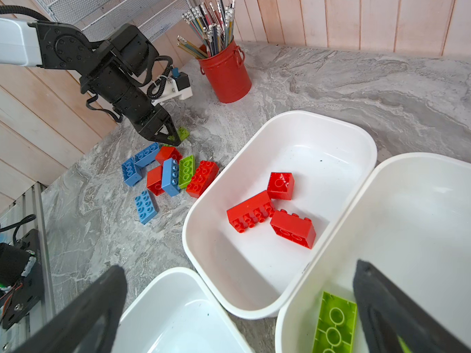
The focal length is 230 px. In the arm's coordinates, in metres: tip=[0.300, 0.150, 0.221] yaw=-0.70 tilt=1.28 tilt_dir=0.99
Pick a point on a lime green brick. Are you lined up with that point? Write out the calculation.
Lime green brick: pixel (336, 324)
Spot straight below the gripper: (310, 341)
Gap right in the picture: about 0.026 m
Gap up in the picture: about 0.011 m
Picture right, in the arm's axes = (cos(yaw), sin(yaw)) = (cos(-0.70), sin(-0.70)) = (0.765, -0.644)
Picture up, in the arm's axes = (-sin(yaw), cos(yaw)) = (0.644, 0.765)
Move = gap right * picture right + gap up * picture up = 0.026 * (0.765, -0.644) + 0.011 * (0.644, 0.765) = (0.027, -0.008) m
Goal = tip + move = (0.300, 0.150) + (0.027, -0.008) = (0.327, 0.142) m
Length of the move = sqrt(0.027^2 + (-0.008)^2) = 0.028 m
Lined up (within 0.02 m)? 0.028 >= 0.02, so no
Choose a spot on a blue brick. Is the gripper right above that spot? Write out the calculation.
Blue brick: pixel (170, 167)
Spot straight below the gripper: (310, 341)
Gap right in the picture: about -0.205 m
Gap up in the picture: about 0.256 m
Picture right, in the arm's axes = (cos(yaw), sin(yaw)) = (cos(-0.70), sin(-0.70)) = (0.765, -0.644)
Picture up, in the arm's axes = (-sin(yaw), cos(yaw)) = (0.644, 0.765)
Move = gap right * picture right + gap up * picture up = -0.205 * (0.765, -0.644) + 0.256 * (0.644, 0.765) = (0.008, 0.328) m
Goal = tip + move = (0.300, 0.150) + (0.008, 0.328) = (0.308, 0.478) m
Length of the move = sqrt(0.008^2 + 0.328^2) = 0.328 m
Lined up (within 0.02 m)? 0.328 >= 0.02, so no
